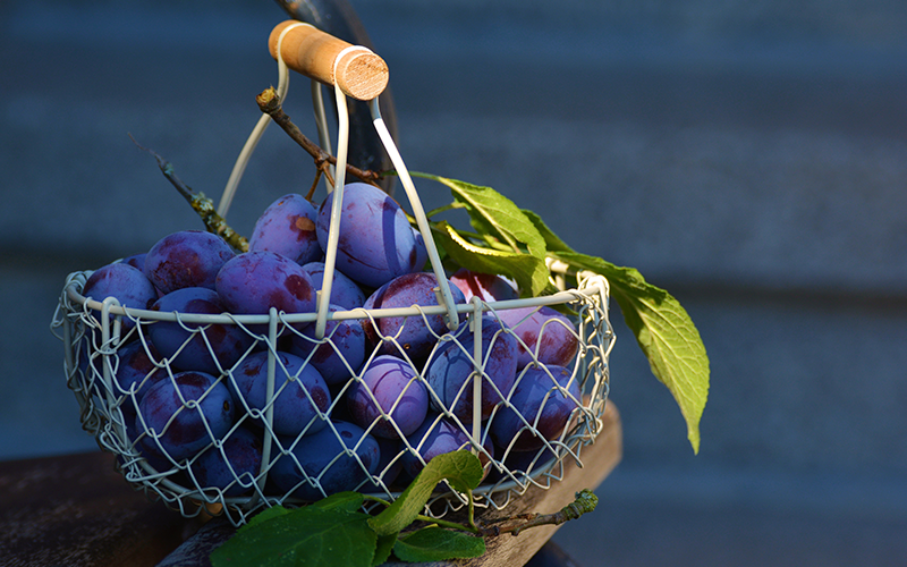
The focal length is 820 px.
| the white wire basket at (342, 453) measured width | 20.4 centimetres |
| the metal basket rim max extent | 20.1 centimetres |
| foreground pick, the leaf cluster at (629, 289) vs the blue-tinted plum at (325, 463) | The blue-tinted plum |
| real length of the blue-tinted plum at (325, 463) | 4.2 centimetres |
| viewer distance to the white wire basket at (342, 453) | 30.0 centimetres |
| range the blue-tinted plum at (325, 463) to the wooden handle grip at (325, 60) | 15.3 centimetres |
